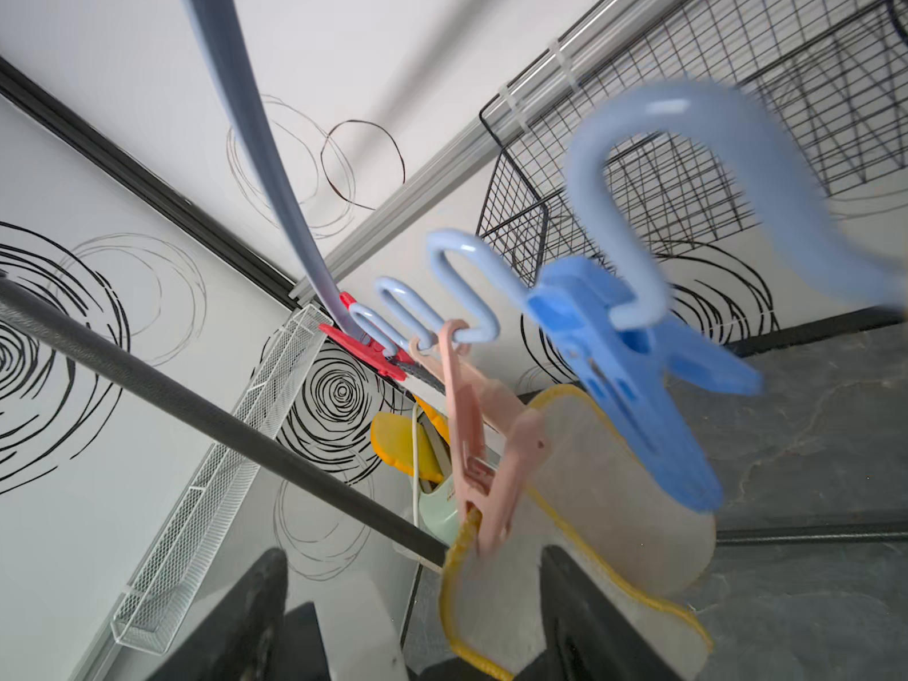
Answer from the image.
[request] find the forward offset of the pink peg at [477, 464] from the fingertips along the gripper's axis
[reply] Approximately 42 millimeters
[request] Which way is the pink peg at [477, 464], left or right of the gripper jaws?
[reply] Right
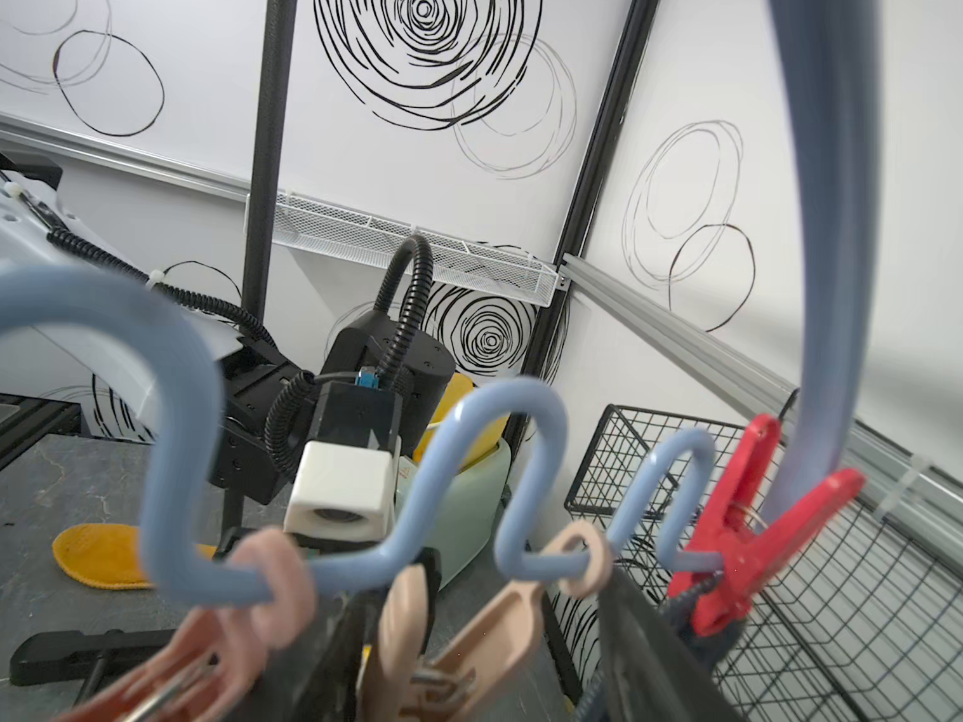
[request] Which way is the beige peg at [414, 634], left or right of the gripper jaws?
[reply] Left
